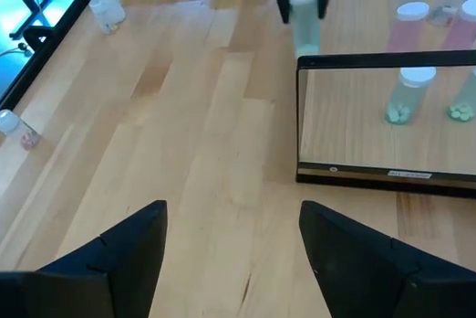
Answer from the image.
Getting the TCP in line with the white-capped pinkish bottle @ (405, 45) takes 0.207 m to the right and 0.072 m up.
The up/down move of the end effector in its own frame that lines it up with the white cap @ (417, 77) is 0.042 m up.
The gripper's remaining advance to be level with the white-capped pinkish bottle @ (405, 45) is 0.249 m.
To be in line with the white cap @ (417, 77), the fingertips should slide 0.172 m to the right.
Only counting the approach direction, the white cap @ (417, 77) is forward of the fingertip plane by 0.169 m.
